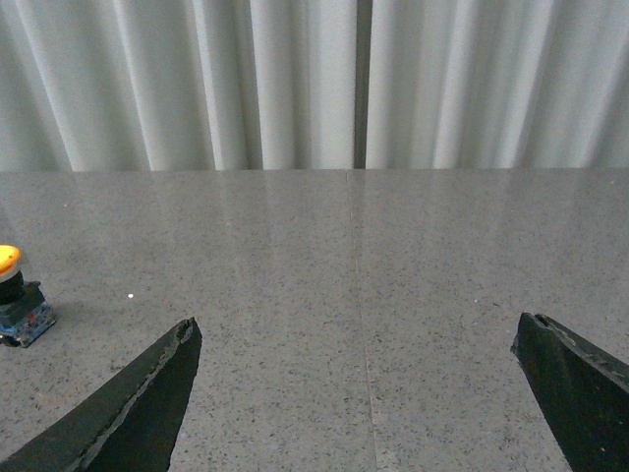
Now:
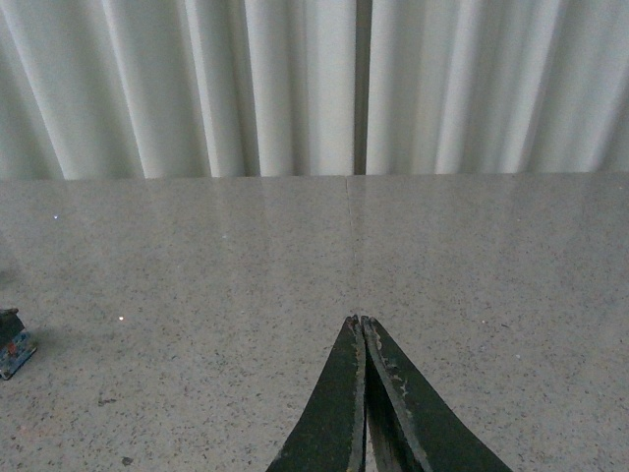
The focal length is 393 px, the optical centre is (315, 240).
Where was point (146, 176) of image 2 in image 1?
[152, 168]
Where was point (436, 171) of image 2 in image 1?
[434, 166]
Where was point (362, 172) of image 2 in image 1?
[361, 166]
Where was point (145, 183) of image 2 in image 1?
[151, 175]
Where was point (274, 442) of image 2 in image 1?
[276, 404]
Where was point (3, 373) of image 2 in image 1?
[22, 341]
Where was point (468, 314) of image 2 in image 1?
[461, 294]
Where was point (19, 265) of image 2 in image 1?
[31, 249]
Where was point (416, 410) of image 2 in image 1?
on the gripper
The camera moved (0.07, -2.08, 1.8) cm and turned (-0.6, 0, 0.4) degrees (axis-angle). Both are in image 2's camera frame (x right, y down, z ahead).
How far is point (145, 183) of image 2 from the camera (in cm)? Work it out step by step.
Same point in image 1: (151, 175)
Lens distortion: small
Without the rotation = (151, 175) rotated by (0.6, 0, -0.4) degrees = (150, 172)
Disparity in y = 172 - 183 = -11 px
Pixels from centre = 172 - 240 = -68 px
Depth = (focal length * move down - pixels from centre * move ahead) / disparity = (393 * (-2.08) - (-68) * 1.8) / (-11) = (-817.44 - (-122.4)) / (-11) = -695.04 / (-11) = 63.2 cm
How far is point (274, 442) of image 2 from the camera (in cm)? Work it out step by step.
Same point in image 1: (276, 404)
Lens distortion: small
Without the rotation = (276, 404) rotated by (0.6, 0, -0.4) degrees = (277, 399)
Disparity in y = 399 - 442 = -43 px
Pixels from centre = 399 - 240 = 159 px
Depth = (focal length * move down - pixels from centre * move ahead) / disparity = (393 * (-2.08) - 159 * 1.8) / (-43) = (-817.44 - 286.2) / (-43) = -1103.64 / (-43) = 25.7 cm
